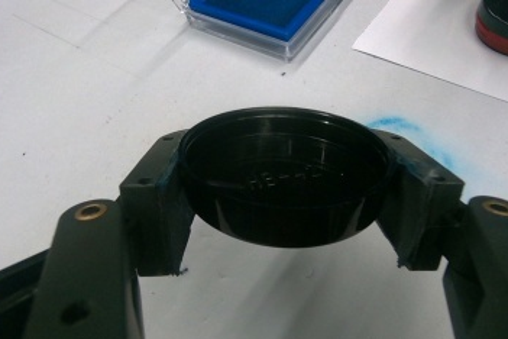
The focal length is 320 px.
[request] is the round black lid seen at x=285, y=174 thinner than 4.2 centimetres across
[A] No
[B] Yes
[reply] A
